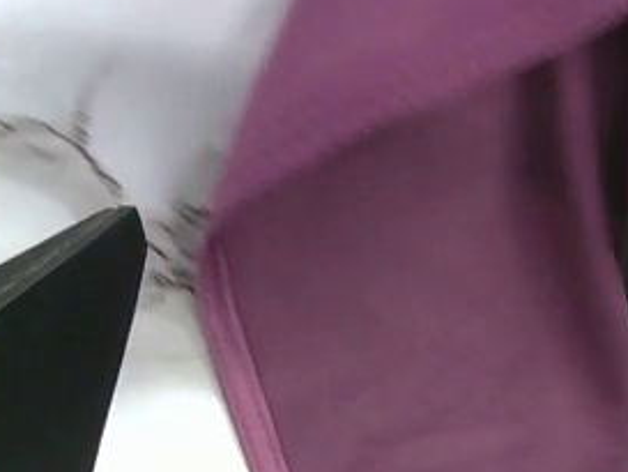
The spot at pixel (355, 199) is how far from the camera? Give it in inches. 7.3
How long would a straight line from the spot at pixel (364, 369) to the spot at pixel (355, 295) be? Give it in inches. 0.8
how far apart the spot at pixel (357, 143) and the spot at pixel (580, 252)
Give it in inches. 2.0
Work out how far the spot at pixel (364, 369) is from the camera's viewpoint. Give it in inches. 8.1
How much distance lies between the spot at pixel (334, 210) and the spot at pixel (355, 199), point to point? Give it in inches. 0.2
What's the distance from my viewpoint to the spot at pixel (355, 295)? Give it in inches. 7.7
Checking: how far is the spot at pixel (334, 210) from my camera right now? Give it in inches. 7.3
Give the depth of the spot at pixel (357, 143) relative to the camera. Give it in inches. 7.1
